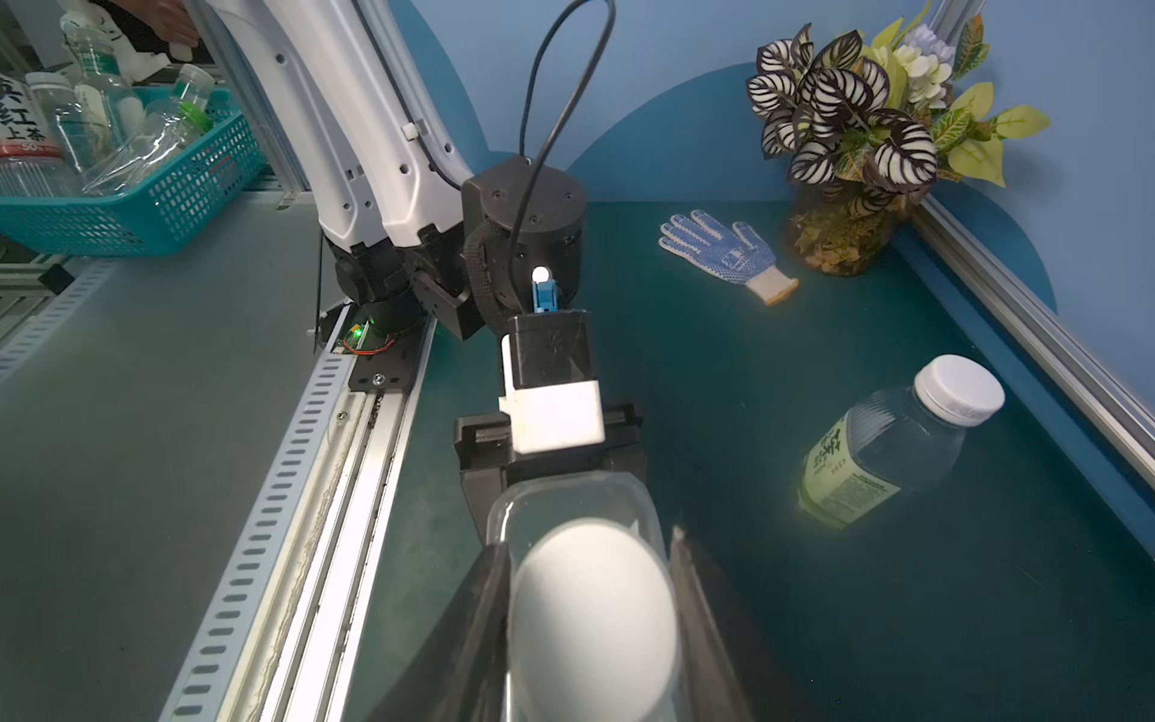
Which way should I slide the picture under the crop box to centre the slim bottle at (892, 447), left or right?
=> Left.
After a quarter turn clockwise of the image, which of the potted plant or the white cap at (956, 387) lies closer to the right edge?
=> The potted plant.
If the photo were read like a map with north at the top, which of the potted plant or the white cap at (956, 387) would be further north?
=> The potted plant.
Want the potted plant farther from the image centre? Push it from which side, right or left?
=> Left.
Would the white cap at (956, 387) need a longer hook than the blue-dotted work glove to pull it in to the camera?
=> No.
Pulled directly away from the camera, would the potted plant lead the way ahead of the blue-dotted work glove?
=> No.
